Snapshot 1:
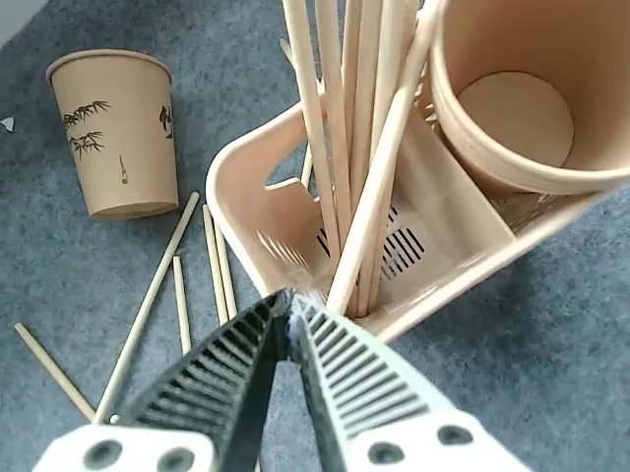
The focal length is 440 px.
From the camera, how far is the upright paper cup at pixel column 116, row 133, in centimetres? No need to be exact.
26
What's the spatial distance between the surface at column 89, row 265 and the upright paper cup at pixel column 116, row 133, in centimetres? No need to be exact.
10
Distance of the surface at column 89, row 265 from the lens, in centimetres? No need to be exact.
31
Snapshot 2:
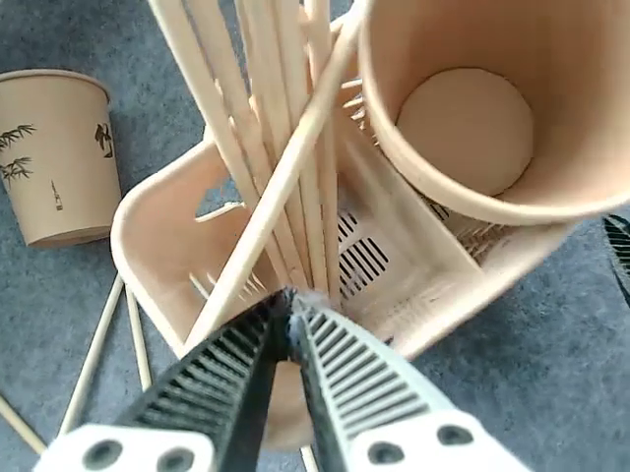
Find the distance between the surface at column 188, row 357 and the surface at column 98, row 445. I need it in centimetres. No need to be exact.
3
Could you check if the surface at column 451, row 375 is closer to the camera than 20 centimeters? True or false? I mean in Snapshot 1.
false
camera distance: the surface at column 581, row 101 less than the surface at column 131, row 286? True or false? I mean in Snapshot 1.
true
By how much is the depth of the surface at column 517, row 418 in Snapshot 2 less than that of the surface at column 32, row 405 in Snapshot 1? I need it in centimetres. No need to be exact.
6
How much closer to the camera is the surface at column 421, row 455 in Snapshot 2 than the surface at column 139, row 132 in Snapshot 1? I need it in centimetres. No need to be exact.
19
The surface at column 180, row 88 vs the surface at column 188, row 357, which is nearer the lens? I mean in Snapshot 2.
surface at column 188, row 357
